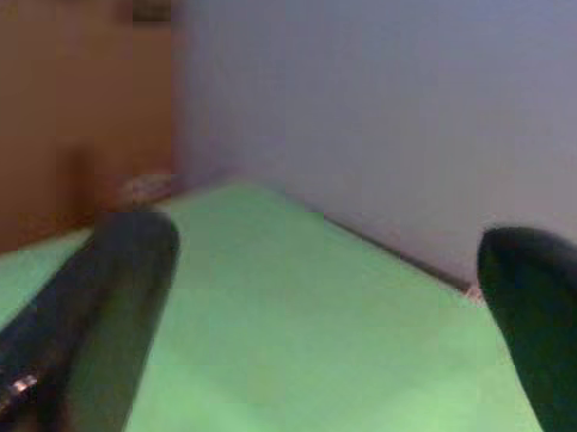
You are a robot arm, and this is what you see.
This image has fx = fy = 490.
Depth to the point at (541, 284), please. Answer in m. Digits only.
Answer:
0.077
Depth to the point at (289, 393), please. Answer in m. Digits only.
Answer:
0.327
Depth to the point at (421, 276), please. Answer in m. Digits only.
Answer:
0.471
